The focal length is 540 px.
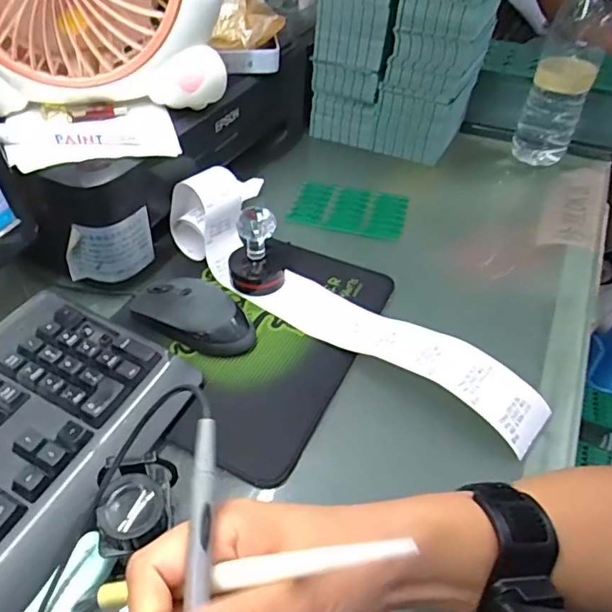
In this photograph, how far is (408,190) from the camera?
711mm

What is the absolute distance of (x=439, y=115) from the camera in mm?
653

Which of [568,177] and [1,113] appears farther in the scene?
[568,177]

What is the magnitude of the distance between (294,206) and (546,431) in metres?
0.34

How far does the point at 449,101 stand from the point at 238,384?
0.43 metres

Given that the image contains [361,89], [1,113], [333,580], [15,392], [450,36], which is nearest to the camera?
[333,580]

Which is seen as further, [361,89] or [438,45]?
[361,89]

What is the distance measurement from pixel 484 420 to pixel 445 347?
0.07 meters

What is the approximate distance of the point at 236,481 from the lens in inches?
14.42

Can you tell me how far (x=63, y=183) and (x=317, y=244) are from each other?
0.26 m

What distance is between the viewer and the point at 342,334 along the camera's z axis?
1.519 ft

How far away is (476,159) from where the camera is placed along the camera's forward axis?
28.99 inches

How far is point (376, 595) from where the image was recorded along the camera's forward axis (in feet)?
0.75

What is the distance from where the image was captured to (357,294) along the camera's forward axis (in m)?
0.51

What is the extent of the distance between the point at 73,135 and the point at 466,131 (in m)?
0.54

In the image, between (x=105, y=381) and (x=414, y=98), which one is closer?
(x=105, y=381)

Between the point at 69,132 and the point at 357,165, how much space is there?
0.40 metres

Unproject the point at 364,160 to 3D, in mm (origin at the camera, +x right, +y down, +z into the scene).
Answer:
(76, -195, 726)

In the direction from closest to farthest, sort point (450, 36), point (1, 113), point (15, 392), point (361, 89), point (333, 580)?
1. point (333, 580)
2. point (15, 392)
3. point (1, 113)
4. point (450, 36)
5. point (361, 89)

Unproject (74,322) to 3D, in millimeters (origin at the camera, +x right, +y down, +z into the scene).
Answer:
(-185, 13, 414)

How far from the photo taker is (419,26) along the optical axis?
0.60 meters

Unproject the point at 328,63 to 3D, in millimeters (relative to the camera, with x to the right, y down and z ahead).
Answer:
(26, -303, 673)

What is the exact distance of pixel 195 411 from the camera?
1.292 feet
